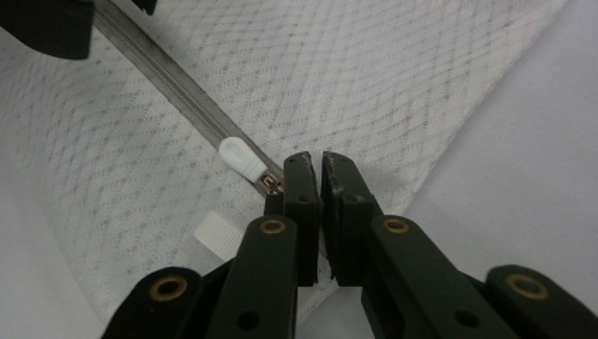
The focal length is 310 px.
3D dist pixel (100, 109) to pixel (21, 167):
48 millimetres.
camera distance pixel (233, 89) minus pixel (402, 250):
76 millimetres.
pixel (402, 250) ↔ pixel (533, 95) distance:
99 millimetres.
camera depth of pixel (533, 95):
116 millimetres.
